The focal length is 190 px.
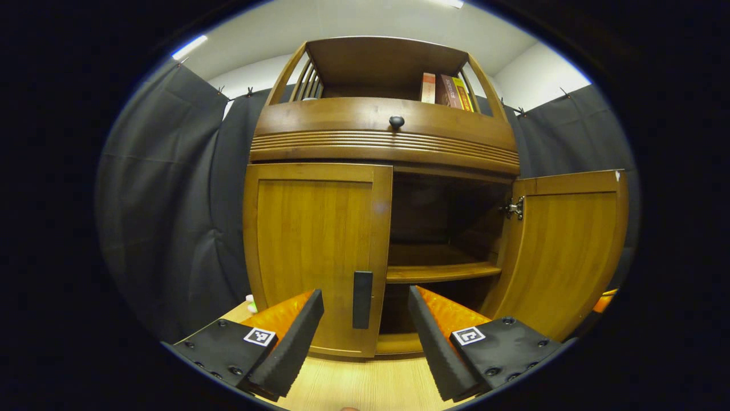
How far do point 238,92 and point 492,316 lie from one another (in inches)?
77.81

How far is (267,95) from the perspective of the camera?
874 millimetres

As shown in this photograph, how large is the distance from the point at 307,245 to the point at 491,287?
426 millimetres

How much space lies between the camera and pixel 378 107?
0.280m

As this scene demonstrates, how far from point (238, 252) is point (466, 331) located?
107.7 cm

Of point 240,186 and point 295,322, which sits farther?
point 240,186

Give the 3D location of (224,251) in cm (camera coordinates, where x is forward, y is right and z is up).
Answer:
(75.9, -77.8, -27.7)

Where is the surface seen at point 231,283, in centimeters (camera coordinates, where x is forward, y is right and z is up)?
(75.1, -76.5, -49.5)

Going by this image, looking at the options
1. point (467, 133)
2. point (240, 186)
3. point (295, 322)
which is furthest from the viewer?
point (240, 186)

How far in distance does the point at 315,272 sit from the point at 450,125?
0.388 meters

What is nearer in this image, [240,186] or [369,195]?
[369,195]

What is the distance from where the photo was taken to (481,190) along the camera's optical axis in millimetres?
419

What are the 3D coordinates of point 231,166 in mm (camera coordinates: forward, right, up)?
(806, -760, 262)

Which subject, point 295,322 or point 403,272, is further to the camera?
point 403,272

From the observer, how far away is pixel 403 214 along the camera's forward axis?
2.141ft

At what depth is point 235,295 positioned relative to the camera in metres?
0.748

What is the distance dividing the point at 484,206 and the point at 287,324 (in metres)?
0.495

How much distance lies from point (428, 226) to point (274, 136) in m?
0.599

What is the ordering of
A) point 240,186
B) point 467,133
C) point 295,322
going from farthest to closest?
1. point 240,186
2. point 467,133
3. point 295,322

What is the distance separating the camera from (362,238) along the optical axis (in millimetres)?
285

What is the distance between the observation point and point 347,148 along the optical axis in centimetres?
27.9

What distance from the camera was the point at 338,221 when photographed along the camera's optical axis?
285 mm

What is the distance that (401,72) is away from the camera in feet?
1.888
